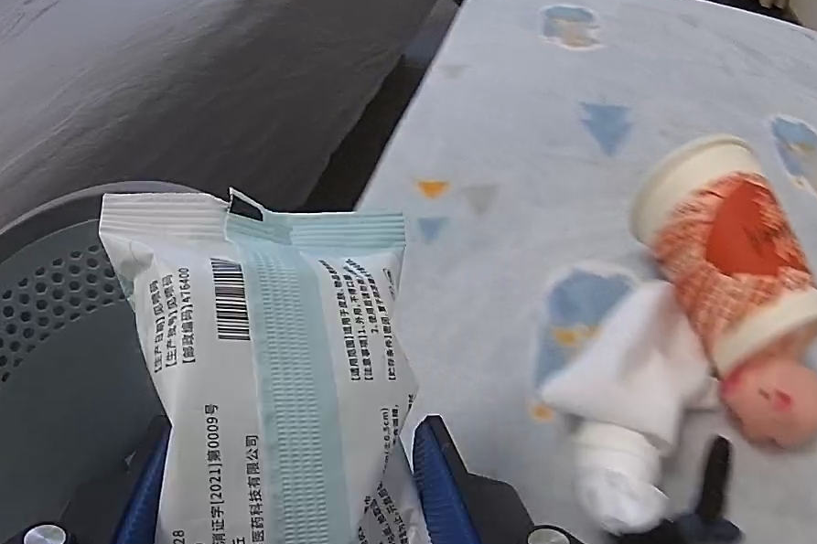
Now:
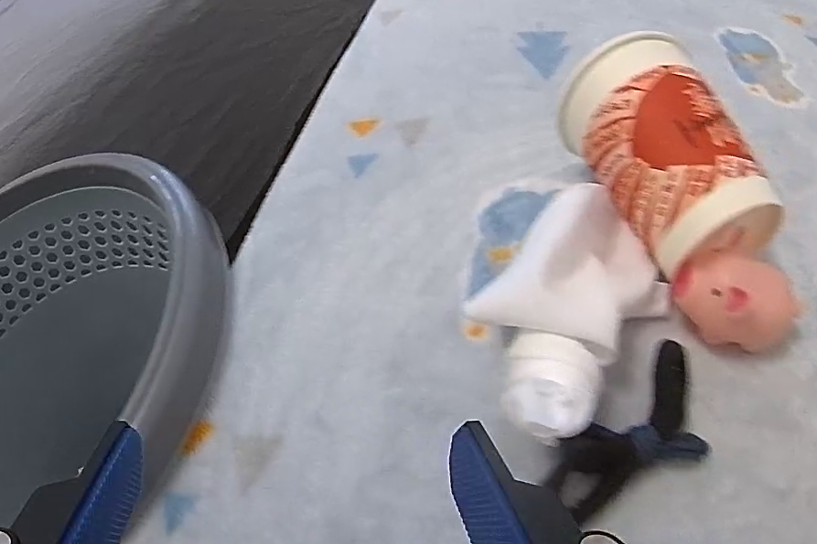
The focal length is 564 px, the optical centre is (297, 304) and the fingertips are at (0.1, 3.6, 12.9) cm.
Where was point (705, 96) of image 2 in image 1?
[772, 205]
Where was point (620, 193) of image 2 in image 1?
[686, 291]
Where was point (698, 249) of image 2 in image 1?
[754, 353]
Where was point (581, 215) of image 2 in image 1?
[653, 312]
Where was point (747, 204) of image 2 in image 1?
[802, 316]
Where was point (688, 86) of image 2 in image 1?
[758, 194]
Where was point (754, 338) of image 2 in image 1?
[790, 436]
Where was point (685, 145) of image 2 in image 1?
[753, 254]
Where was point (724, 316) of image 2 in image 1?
[767, 416]
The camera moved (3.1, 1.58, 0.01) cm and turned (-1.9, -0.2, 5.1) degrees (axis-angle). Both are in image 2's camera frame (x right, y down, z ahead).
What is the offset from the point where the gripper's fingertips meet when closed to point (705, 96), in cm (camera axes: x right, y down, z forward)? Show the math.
Same point in image 1: (772, 205)
Lens distortion: too large to triangulate
Depth ≈ 15.3 cm
Right of the camera ≈ 14.7 cm
Down from the camera ≈ -7.5 cm
Offset = (right, down, depth) − fingertips = (14.7, -7.5, 15.3) − (0.1, 3.6, 12.9) = (14.6, -11.1, 2.4) cm
Between the fingers? no
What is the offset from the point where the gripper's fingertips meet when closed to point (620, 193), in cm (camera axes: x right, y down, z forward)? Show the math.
Same point in image 1: (686, 291)
Lens distortion: too large to triangulate
Depth ≈ 17.9 cm
Right of the camera ≈ 11.8 cm
Down from the camera ≈ -4.1 cm
Offset = (right, down, depth) − fingertips = (11.8, -4.1, 17.9) − (0.1, 3.6, 12.9) = (11.7, -7.7, 5.0) cm
Between the fingers? no
